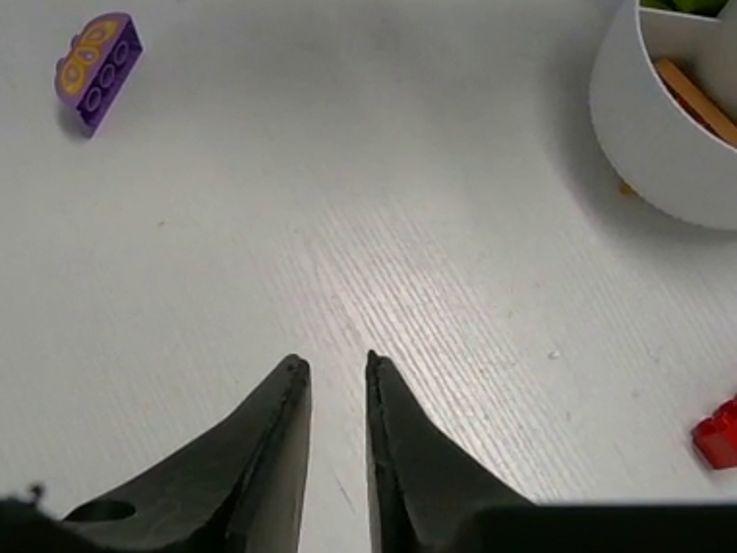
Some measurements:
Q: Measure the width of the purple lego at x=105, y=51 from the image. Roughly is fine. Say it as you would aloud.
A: three centimetres
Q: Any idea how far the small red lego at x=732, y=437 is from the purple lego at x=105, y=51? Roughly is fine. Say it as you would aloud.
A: thirty-seven centimetres
